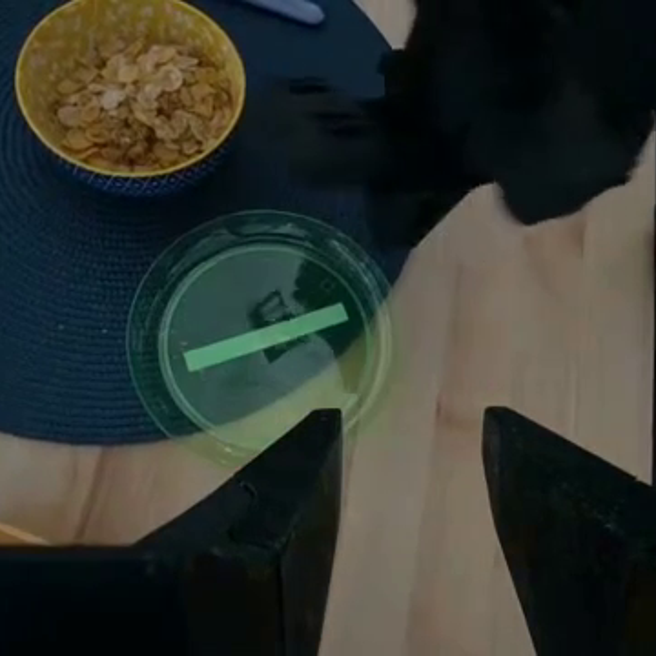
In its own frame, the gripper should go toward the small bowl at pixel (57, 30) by eighteen centimetres to the left and ten centimetres up.
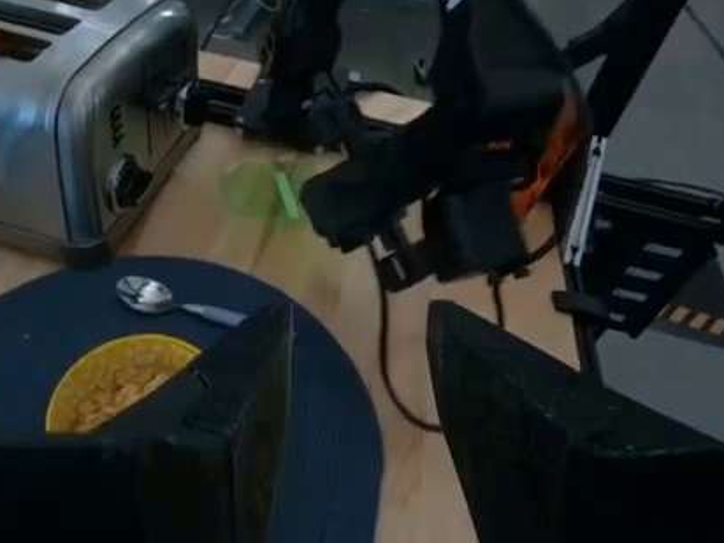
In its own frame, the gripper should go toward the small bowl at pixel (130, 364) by fifteen centimetres to the left and nineteen centimetres down.
